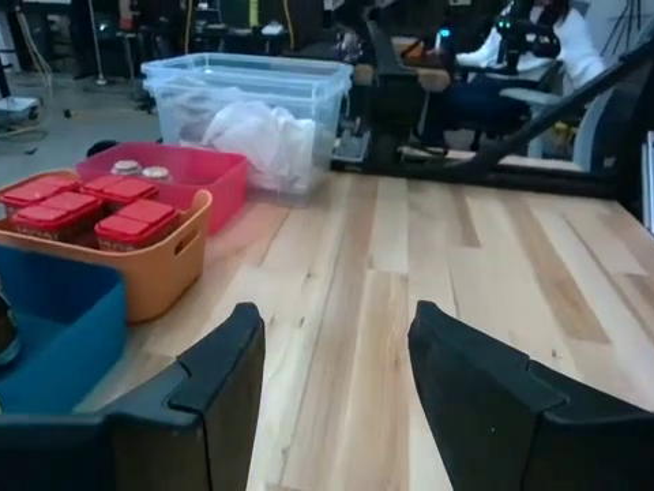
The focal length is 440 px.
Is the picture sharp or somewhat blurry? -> The picture is somewhat soft and blurry, especially in the background.
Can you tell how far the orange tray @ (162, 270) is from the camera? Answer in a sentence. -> The camera is separated from the orange tray @ (162, 270) by 368 mm.
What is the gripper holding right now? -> Nothing; it is empty.
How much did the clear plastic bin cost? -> The photo doesn't show the price of the clear plastic bin, so I can't tell.
